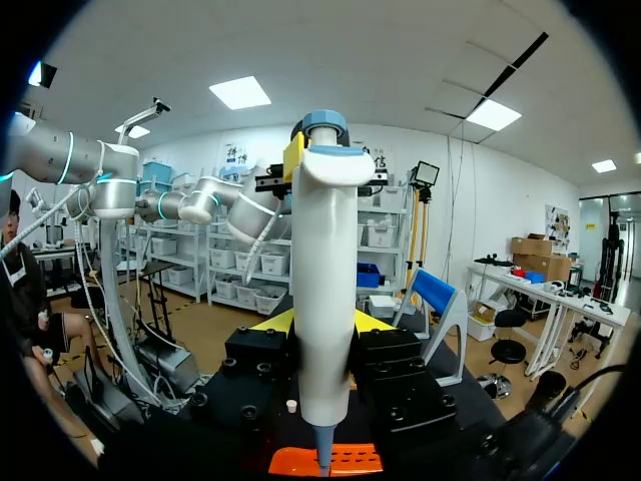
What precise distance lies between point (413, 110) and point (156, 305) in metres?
4.051

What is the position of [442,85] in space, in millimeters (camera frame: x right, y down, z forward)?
(1191, -1504, 1497)

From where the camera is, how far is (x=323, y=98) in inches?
84.15

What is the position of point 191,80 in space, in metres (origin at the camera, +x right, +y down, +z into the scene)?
(-1.460, -1.686, 1.506)

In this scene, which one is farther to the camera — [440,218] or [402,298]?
[440,218]

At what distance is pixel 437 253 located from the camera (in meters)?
2.602

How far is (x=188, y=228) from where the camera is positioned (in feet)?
7.985

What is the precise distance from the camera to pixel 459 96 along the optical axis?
1580mm

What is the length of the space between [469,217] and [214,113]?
3.971 metres

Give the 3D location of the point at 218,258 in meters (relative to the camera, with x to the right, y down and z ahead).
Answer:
(-1.302, 0.293, 2.361)

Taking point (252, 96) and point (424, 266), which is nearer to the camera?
point (252, 96)

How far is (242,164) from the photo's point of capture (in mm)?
2876

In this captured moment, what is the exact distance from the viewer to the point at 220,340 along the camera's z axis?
66.00 inches

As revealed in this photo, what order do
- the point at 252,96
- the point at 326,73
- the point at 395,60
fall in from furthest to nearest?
the point at 252,96, the point at 326,73, the point at 395,60

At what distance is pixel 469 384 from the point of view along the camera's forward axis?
0.348m

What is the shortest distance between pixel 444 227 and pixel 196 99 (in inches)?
146.63

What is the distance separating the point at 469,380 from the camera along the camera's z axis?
1.196ft

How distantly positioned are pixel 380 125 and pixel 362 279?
211.1 cm

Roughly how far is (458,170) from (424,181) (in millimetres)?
1234

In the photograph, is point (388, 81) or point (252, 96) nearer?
point (388, 81)

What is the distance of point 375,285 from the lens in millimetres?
2112

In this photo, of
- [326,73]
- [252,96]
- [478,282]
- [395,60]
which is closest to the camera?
[395,60]

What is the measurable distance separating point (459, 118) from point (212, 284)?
13.001 feet
